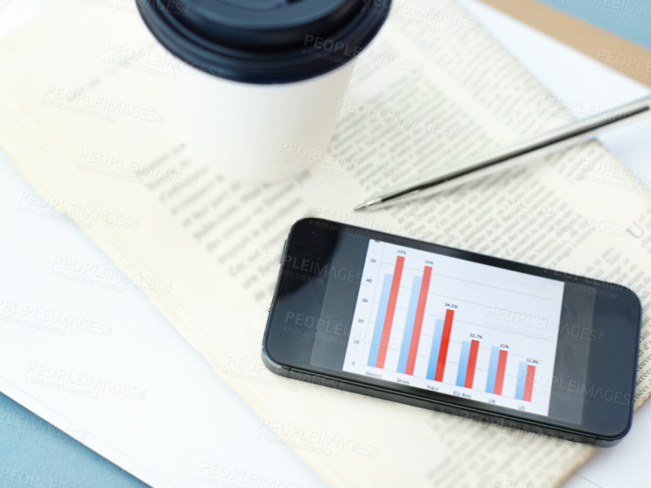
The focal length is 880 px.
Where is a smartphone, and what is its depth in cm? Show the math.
Pixel: (454, 331)
Edge pixels: (275, 289), (634, 373)
Apparent size = √((634 - 275)² + (373 - 289)²) = 369 px
Real size ≈ 12.0 cm
Distance from the camera = focal length × real size / apparent size = 880 × 12.0 / 369 = 28.6 cm
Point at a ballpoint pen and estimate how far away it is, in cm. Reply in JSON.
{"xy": [554, 139], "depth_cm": 31.6}
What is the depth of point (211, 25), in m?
0.23
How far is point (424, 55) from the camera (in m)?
0.34
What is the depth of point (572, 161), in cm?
32.5
